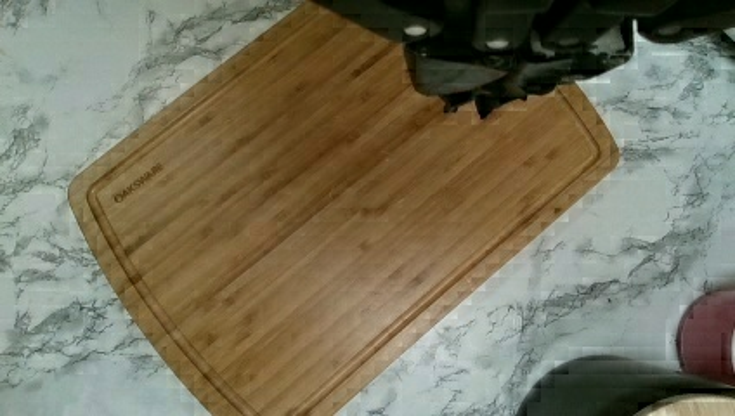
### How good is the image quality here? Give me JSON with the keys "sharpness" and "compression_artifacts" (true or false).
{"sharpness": "somewhat soft", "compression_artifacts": true}

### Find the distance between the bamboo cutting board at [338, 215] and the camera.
Roughly 18.1 inches.

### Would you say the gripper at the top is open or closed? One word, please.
Closed

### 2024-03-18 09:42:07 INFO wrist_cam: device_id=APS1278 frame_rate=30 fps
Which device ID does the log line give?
The device ID is APS1278.

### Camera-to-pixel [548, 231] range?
Roughly 18.7 inches.

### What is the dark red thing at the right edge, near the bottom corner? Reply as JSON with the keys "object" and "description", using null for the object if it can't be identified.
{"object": null, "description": "a dark red, rounded thing with a paler rim, cut off by the edge of the picture"}

